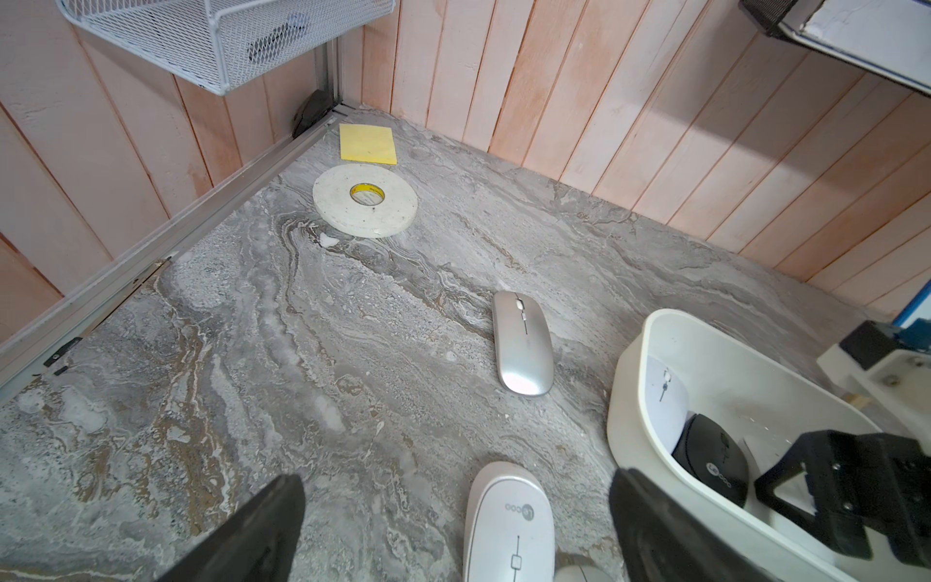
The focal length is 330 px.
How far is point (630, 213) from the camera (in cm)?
53.2
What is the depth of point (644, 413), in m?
0.236
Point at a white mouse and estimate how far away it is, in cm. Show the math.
Pixel: (509, 552)
Edge pixels: (465, 521), (553, 521)
Span in the image = 553 − 465 = 88 px
True span ≈ 5.8 cm
Depth = focal length × true span / span in the image = 330 × 5.8 / 88 = 21.8 cm
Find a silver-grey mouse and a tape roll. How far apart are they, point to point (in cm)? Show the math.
Silver-grey mouse: pixel (521, 332), depth ≈ 30.7 cm
Tape roll: pixel (363, 199), depth ≈ 40.1 cm
Difference in the image plane ≈ 22.7 cm
Depth difference = 40.1 − 30.7 = 9.4 cm
Distance = √(difference in the image plane² + depth difference²) = √(22.7² + 9.4²) = 24.6 cm
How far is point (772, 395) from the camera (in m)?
0.314
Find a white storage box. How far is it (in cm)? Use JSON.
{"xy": [754, 396], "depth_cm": 32.2}
